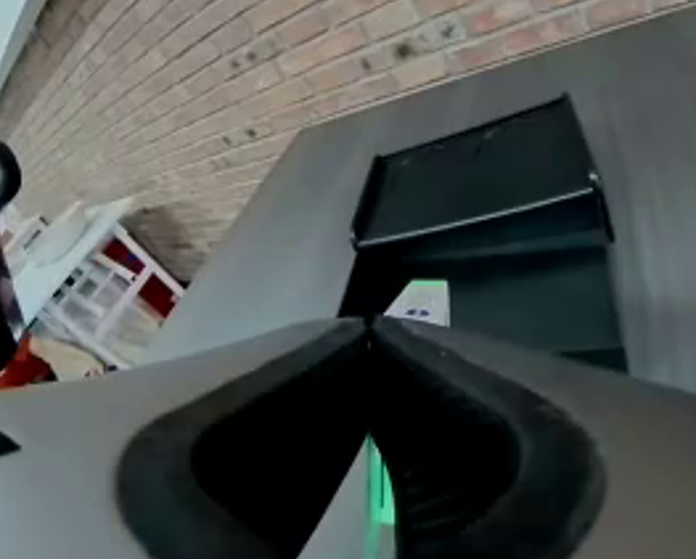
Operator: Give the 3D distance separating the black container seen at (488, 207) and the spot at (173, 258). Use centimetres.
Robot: 188.9 cm.
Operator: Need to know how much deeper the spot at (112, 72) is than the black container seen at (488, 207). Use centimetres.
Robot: 64.3 cm.
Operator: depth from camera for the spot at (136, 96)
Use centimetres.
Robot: 102.7 cm.
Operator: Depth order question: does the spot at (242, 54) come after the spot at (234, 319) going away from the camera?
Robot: Yes.
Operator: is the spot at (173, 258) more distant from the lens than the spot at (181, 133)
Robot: Yes.
